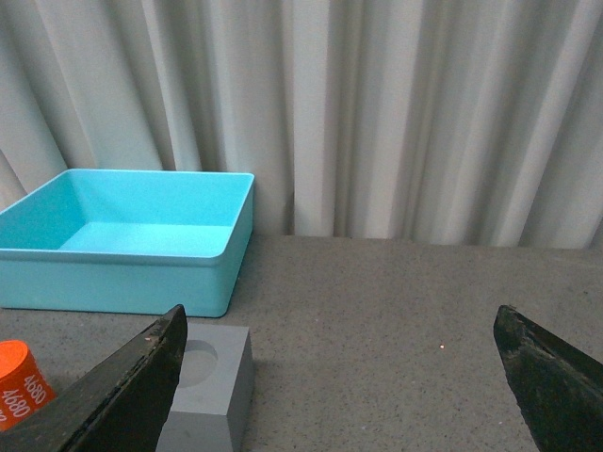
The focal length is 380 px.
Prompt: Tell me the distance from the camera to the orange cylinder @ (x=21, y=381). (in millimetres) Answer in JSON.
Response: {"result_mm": 315}

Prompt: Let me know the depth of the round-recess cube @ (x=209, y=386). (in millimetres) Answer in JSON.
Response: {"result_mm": 300}

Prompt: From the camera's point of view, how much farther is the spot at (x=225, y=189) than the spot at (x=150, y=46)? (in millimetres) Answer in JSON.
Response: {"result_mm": 90}

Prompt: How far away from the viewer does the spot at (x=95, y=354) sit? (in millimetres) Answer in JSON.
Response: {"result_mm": 421}

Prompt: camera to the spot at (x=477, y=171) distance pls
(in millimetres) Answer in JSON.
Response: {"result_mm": 572}

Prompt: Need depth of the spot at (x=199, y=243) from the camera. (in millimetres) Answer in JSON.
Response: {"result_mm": 616}

